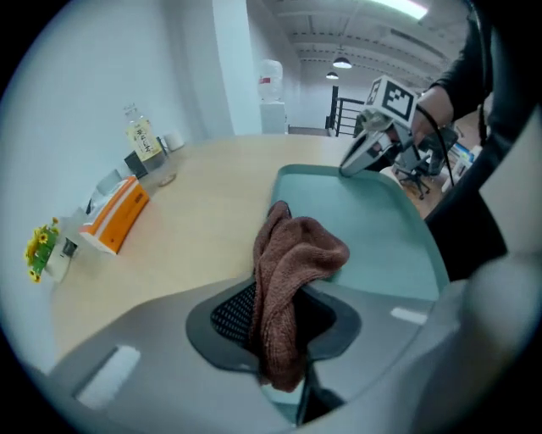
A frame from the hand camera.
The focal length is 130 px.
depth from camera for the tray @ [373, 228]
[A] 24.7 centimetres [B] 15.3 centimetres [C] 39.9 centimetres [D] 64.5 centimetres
B
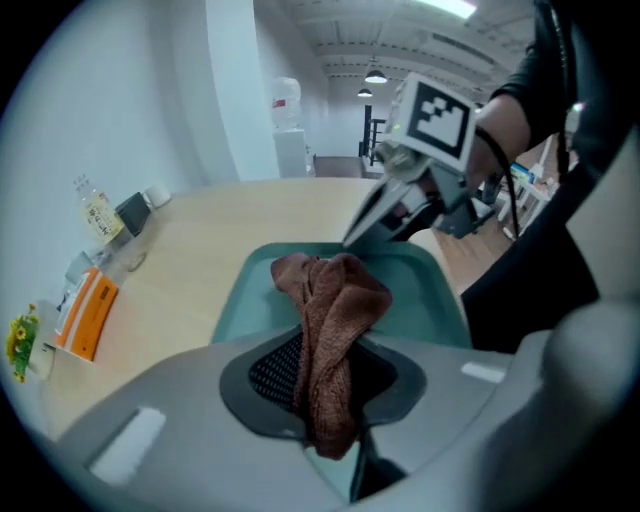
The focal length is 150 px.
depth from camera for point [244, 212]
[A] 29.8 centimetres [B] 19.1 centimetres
A
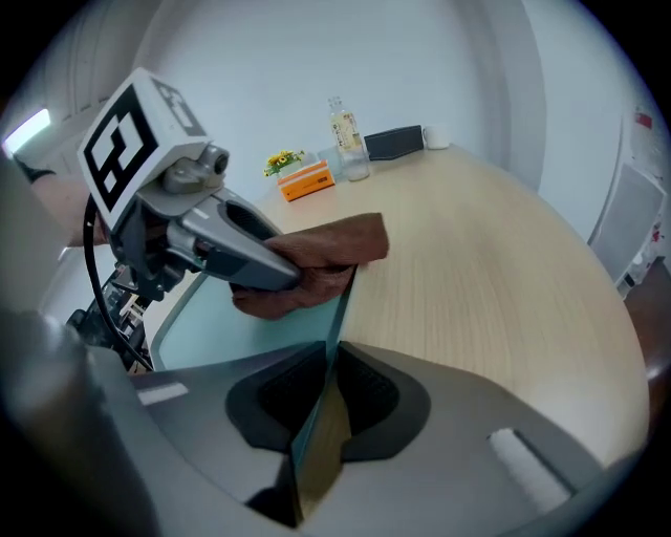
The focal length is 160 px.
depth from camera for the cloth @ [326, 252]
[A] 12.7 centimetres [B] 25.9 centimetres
A
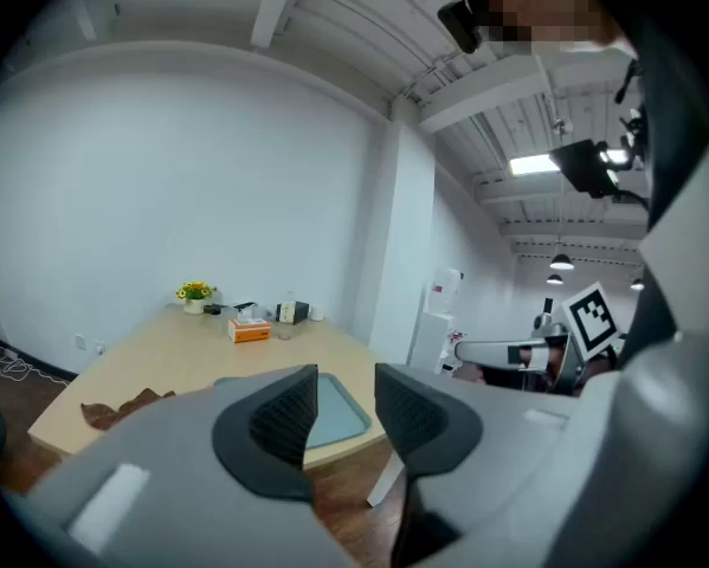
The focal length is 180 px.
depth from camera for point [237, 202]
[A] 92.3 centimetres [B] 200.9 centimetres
A
